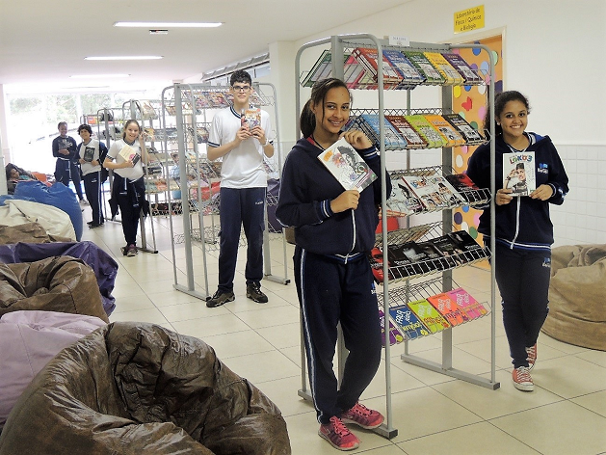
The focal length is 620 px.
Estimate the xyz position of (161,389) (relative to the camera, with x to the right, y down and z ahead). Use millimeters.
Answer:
(-491, 563, 2164)

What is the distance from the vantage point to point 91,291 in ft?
11.2

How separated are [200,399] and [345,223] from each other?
3.00ft

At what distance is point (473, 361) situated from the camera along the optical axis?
147 inches

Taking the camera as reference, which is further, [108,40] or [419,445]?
[108,40]

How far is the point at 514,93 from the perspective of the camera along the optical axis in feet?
10.6

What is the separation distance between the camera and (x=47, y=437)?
168 centimetres

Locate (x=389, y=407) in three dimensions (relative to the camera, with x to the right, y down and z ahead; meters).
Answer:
(0.39, 0.81, 2.81)

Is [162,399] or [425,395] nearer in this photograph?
[162,399]

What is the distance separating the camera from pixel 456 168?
6499 mm

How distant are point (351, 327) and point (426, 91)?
4371 millimetres

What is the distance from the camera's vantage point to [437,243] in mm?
3224

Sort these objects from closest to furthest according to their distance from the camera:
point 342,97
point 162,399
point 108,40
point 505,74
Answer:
1. point 162,399
2. point 342,97
3. point 505,74
4. point 108,40

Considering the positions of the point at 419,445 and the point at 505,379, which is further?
the point at 505,379

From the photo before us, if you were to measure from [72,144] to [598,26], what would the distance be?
35.1 ft

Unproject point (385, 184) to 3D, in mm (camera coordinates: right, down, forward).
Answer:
(360, -186, 2707)

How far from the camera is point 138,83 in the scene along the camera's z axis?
16.3 meters

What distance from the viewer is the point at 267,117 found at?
16.5ft

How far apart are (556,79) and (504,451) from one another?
3.30 metres

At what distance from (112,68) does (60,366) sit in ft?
37.3

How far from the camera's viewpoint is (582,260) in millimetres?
4280

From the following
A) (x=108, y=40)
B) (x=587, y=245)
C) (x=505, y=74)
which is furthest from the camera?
(x=108, y=40)

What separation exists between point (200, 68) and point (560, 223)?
31.2 ft
